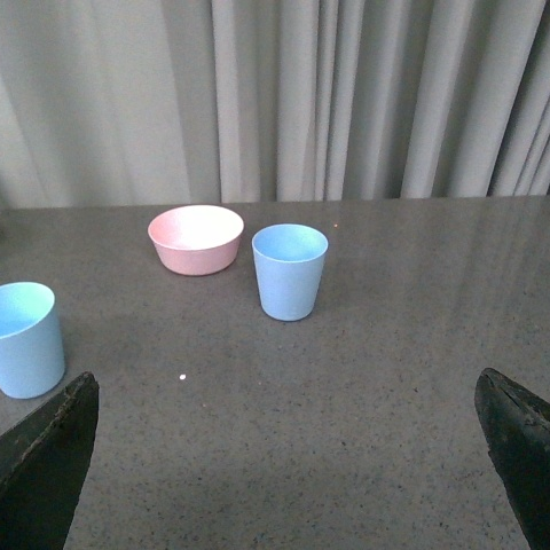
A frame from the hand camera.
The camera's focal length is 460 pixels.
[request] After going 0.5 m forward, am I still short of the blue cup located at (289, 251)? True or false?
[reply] False
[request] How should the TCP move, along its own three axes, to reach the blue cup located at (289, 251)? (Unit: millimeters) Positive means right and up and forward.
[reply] (+37, -157, +380)
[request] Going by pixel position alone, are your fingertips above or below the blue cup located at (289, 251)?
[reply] Below
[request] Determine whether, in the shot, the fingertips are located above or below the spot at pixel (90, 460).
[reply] Above
